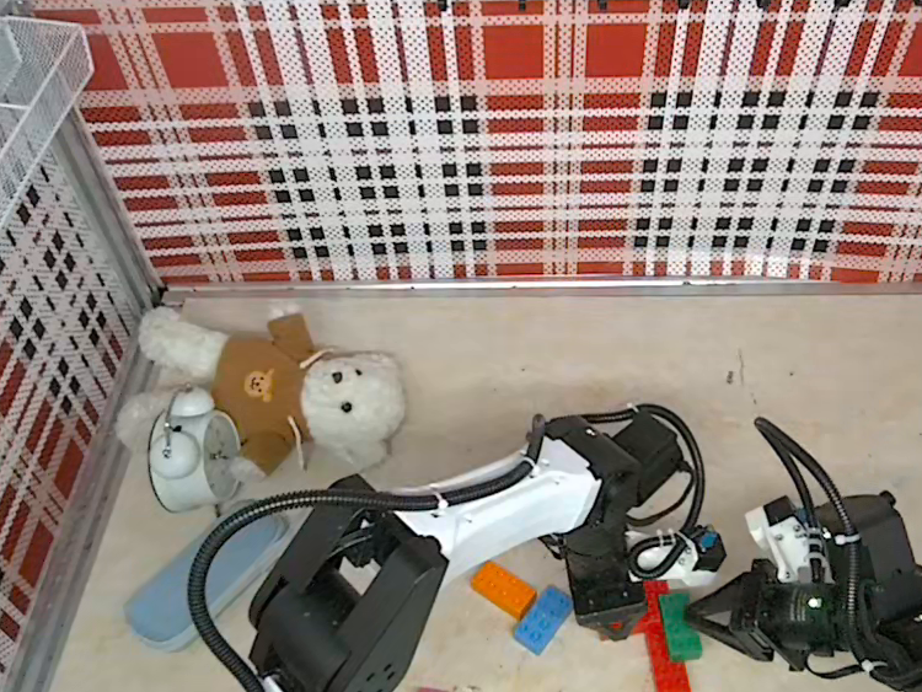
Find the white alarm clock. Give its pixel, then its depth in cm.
(194, 459), 93.1 cm
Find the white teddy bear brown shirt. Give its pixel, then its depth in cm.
(290, 398), 102.1 cm
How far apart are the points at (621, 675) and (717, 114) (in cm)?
65.5
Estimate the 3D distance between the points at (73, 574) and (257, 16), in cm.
64.0
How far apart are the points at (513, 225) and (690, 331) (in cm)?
28.0
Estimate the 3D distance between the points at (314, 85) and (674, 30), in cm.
41.5
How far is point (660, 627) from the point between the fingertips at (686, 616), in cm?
4.7
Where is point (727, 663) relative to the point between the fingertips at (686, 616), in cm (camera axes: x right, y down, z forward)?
4.8, 5.9, 4.6
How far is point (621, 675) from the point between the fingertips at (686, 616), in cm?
9.7
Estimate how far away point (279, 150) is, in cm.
111.2
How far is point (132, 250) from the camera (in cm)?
119.6
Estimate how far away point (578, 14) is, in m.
0.971
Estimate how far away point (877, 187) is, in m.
1.164
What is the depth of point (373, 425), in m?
1.035
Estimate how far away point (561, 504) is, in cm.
65.4
